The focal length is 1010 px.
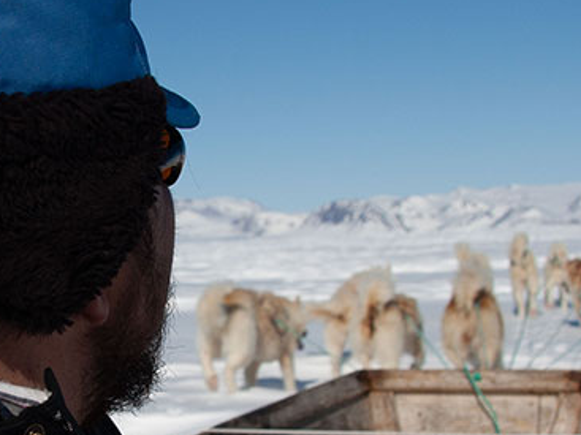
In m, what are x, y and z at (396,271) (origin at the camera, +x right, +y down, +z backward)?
(3.33, 1.76, -33.50)

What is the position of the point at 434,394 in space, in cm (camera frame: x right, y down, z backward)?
(91, 114, -665)

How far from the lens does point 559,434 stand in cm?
625

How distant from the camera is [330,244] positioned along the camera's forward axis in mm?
56100

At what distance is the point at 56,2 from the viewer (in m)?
1.09

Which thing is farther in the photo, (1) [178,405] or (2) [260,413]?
(1) [178,405]

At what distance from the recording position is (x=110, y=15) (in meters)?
1.17

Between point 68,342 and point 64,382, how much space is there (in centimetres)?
5

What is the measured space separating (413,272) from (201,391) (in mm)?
21506

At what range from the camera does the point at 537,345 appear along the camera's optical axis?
52.7ft

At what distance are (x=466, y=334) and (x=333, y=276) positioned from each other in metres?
18.7

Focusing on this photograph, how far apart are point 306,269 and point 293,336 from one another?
22.6 m

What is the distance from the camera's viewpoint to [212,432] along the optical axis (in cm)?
474

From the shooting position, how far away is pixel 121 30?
3.90ft

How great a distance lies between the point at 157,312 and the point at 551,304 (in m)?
22.0

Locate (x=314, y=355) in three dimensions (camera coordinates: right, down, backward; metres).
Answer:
(0.33, 2.04, -15.10)

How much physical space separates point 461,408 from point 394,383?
446 millimetres

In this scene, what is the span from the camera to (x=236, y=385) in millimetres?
11341

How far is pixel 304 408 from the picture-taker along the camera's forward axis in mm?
5868
